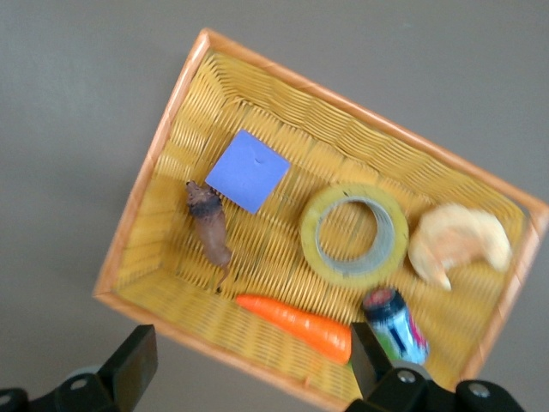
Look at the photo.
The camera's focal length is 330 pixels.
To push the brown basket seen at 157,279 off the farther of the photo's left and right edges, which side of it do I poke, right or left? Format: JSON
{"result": "left"}
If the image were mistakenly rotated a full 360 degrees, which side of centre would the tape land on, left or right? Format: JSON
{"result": "right"}
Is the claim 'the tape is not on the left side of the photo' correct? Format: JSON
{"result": "yes"}
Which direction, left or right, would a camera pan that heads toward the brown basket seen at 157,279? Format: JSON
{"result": "left"}
